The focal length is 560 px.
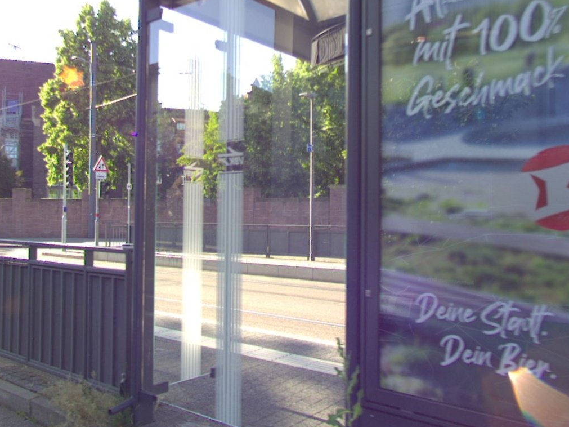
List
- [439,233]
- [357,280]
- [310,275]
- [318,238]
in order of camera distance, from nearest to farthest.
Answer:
[439,233]
[357,280]
[310,275]
[318,238]

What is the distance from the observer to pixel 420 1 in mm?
2173

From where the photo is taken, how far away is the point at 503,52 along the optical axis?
200 centimetres

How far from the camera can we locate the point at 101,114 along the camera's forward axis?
35842mm

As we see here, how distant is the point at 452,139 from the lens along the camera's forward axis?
210 centimetres

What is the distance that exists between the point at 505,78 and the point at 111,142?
41.6 metres

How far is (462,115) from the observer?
2.09m

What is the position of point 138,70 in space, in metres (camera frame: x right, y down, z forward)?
(-0.82, -0.78, 3.06)

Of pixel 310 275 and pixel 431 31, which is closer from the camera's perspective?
pixel 431 31

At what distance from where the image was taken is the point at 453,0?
2092 mm

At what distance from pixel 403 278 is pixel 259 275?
3.79 m

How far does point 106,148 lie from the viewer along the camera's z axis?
37825mm

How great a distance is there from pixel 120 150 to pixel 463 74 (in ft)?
127

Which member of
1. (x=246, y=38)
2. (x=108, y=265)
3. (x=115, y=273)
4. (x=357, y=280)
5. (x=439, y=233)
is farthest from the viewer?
(x=108, y=265)

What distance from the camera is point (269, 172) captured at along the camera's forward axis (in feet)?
95.7

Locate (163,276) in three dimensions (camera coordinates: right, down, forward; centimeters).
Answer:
(-310, 157, 1410)

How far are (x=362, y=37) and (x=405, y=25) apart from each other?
164 millimetres

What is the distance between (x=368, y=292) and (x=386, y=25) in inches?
387

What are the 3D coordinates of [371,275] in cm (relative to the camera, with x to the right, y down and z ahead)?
(183, 128, 1237)

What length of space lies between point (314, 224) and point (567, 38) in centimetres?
1411

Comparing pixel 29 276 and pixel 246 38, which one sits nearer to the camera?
pixel 246 38

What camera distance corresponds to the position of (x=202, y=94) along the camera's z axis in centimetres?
330

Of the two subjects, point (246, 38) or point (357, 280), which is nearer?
point (246, 38)
